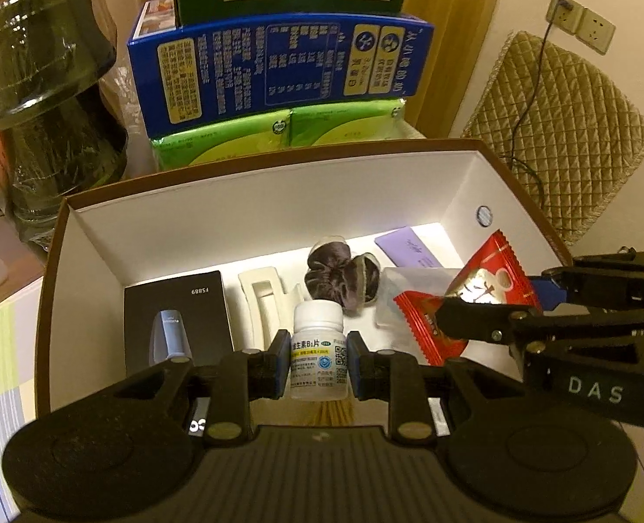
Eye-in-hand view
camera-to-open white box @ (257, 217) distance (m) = 0.251
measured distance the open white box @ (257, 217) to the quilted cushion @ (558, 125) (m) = 0.726
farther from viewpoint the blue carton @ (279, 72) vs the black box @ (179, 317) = blue carton
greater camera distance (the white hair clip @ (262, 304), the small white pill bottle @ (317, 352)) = white hair clip
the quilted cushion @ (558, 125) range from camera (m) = 0.557
